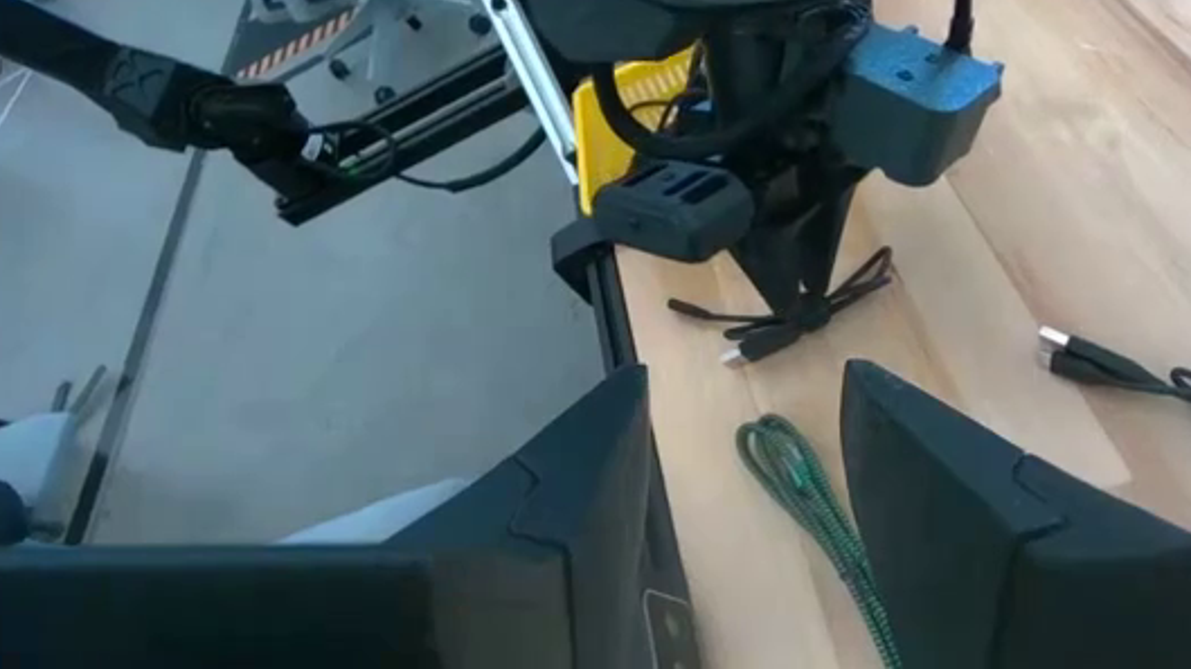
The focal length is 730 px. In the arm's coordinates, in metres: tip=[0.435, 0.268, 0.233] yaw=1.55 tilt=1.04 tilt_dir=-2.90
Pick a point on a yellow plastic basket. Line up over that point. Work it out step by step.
Yellow plastic basket: at (649, 79)
Where the gripper would land: (959, 637)
Offset right in the image ≈ -0.119 m
Offset up in the image ≈ 0.330 m
Image right, in the arm's axes = (cos(yaw), sin(yaw)) = (cos(1.55), sin(1.55)) = (0.021, 1.000)
Image up, in the arm's axes = (-sin(yaw), cos(yaw)) = (-1.000, 0.021)
Move = offset right * image right + offset up * image up = -0.119 * (0.021, 1.000) + 0.330 * (-1.000, 0.021) = (-0.332, -0.112) m
Goal = tip + move = (0.435, 0.268) + (-0.332, -0.112) = (0.103, 0.156) m
Length of the move = sqrt((-0.332)^2 + (-0.112)^2) = 0.350 m
Lined up already (within 0.02 m)? 0.350 >= 0.02, so no
